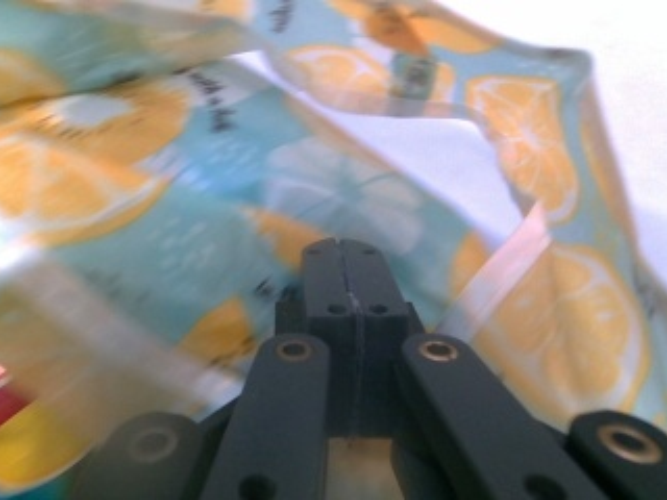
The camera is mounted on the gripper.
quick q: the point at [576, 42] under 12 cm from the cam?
No.
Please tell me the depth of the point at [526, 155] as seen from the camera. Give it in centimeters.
Approx. 18.8 cm.
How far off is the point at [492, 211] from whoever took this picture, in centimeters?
Approx. 17.4 cm.
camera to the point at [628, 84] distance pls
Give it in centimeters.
Approx. 21.2 cm.
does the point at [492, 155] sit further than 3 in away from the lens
Yes.
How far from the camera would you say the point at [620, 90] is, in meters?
Approx. 0.210 m.
